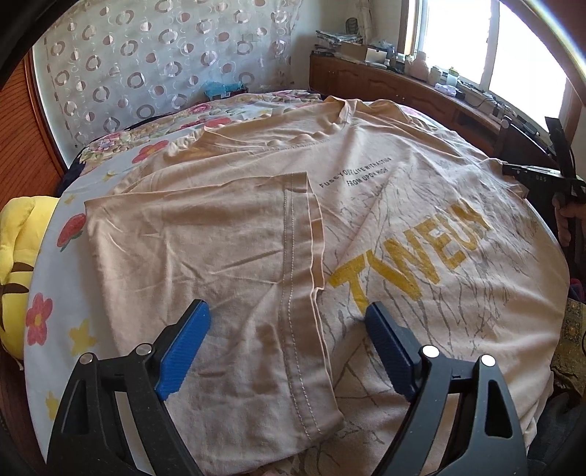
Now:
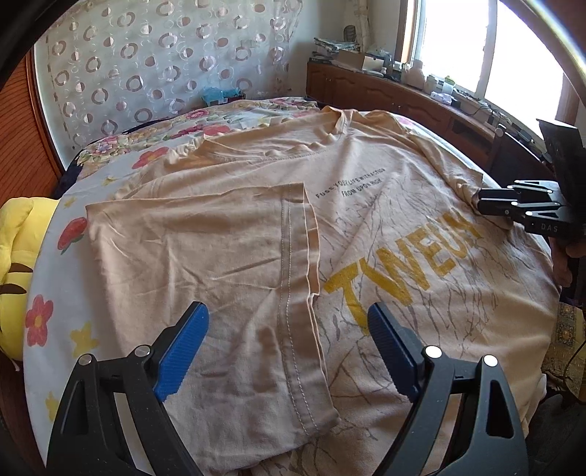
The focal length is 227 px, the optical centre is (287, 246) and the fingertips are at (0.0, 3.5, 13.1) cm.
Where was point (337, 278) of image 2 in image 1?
[342, 272]
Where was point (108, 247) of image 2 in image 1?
[106, 242]
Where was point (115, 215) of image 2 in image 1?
[113, 210]
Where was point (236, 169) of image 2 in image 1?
[236, 160]
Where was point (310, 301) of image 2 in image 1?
[313, 295]
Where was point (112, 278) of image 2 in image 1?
[109, 274]
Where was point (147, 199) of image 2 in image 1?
[146, 192]
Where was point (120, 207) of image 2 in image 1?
[118, 201]
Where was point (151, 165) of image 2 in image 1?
[150, 158]
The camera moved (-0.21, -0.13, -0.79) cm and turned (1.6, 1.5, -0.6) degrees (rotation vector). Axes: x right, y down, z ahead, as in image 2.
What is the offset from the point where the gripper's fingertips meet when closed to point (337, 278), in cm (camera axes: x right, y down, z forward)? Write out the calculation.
Match in image 1: (342, 272)
Lens distortion: small
With the camera's turn undone = (342, 272) rotated by (-1.6, -1.5, 0.6) degrees = (336, 279)
Disparity in x = 336 − 337 = -1 px, too small to triangulate
Depth by eye ≈ 13.8 cm
Right of the camera = (x − centre x) × depth / focal length = (337 − 287) × 13.8 / 227 = 3.0 cm
Down from the camera = (y − centre y) × depth / focal length = (278 − 246) × 13.8 / 227 = 1.9 cm
Offset = (right, down, depth) − fingertips = (3.0, 1.9, 13.8) − (0.0, 3.5, 13.1) = (3.0, -1.6, 0.7) cm
Is that point where the fingertips would close? maybe
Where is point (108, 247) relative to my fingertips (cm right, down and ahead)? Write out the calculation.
Match in image 1: (106, 242)
Lens distortion: too large to triangulate
Depth by eye ≈ 14.1 cm
Right of the camera ≈ -14.3 cm
Down from the camera ≈ 0.1 cm
Offset = (right, down, depth) − fingertips = (-14.3, 0.1, 14.1) − (0.0, 3.5, 13.1) = (-14.3, -3.4, 1.0) cm
Is that point where the fingertips would close? no
